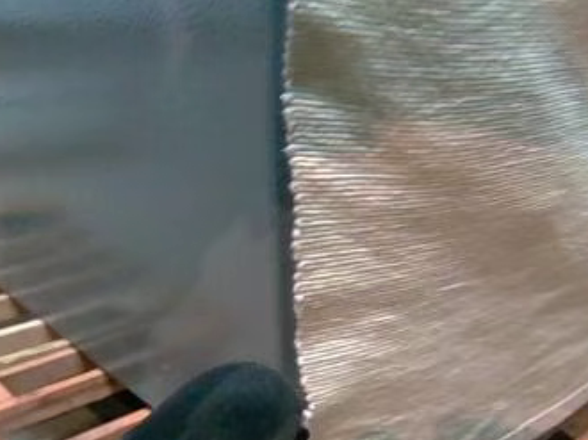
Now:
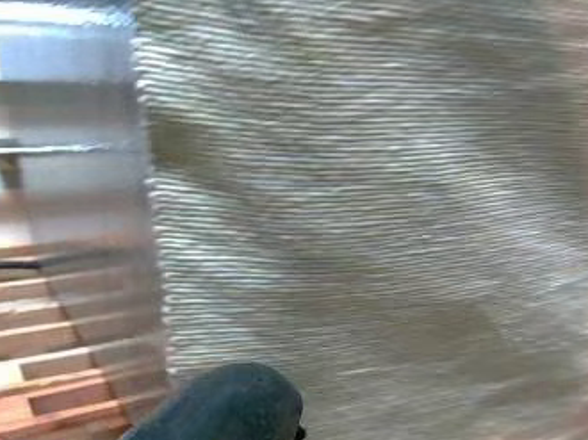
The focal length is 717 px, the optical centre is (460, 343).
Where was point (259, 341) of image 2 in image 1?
[377, 260]
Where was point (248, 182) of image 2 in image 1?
[385, 94]
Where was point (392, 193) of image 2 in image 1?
[500, 104]
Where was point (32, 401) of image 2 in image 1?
[4, 380]
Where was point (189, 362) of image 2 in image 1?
[315, 287]
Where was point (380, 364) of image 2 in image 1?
[472, 278]
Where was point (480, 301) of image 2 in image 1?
[550, 212]
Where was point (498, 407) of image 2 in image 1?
[551, 316]
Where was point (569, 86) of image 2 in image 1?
out of view
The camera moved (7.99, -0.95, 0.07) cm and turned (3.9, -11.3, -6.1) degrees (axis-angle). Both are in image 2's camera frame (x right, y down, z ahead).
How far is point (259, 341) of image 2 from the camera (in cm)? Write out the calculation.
Same point in image 1: (377, 260)
Lens distortion: small
With the camera's turn undone = (377, 260) rotated by (-3.9, 11.3, 6.1) degrees = (525, 309)
Disparity in x = 525 - 259 = 266 px
Pixels from centre = 525 - 460 = 65 px
Depth = (focal length · move right - pixels from centre · move ahead) / disparity = (717 · 7.99 - 65 · 0.07) / 266 = (5728.83 - 4.55) / 266 = 5724.28 / 266 = 21.5 cm
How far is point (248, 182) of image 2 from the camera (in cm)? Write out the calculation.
Same point in image 1: (385, 94)
Lens distortion: small
With the camera's turn undone = (385, 94) rotated by (-3.9, 11.3, 6.1) degrees = (551, 148)
Disparity in x = 551 - 248 = 303 px
Pixels from centre = 551 - 460 = 91 px
Depth = (focal length · move right - pixels from centre · move ahead) / disparity = (717 · 7.99 - 91 · 0.07) / 303 = (5728.83 - 6.37) / 303 = 5722.46 / 303 = 18.9 cm
